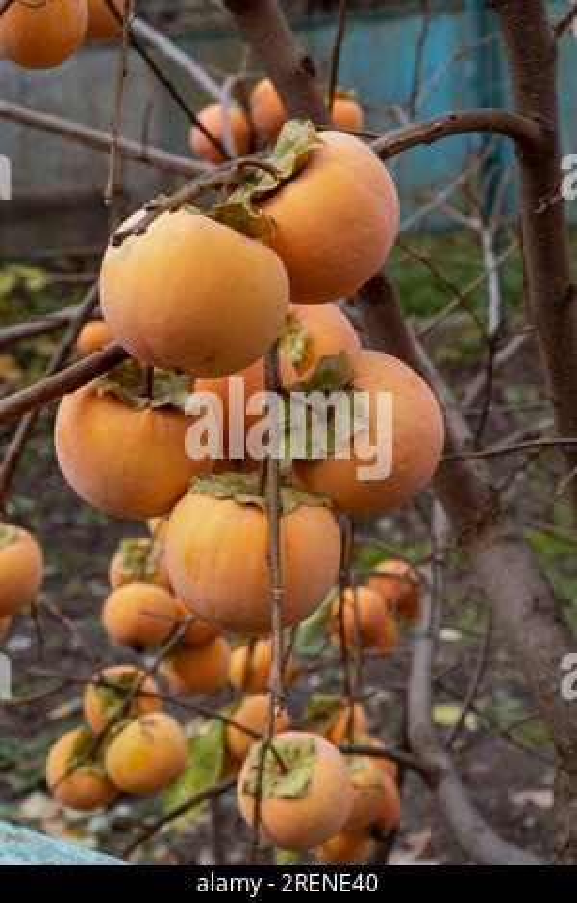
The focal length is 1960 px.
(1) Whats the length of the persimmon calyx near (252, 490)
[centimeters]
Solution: I'd say 5.5 cm.
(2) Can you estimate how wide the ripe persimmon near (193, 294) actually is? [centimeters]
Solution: Looks like 7.0 cm.
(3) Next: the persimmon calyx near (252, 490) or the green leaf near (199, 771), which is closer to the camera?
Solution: It looks like the persimmon calyx is nearer.
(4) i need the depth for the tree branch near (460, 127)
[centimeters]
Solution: Depth: 88.6 cm.
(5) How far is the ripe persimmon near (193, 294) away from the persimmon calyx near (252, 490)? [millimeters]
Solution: Somewhere around 103 mm.
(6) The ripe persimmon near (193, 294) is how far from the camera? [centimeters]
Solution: Around 72.3 cm.
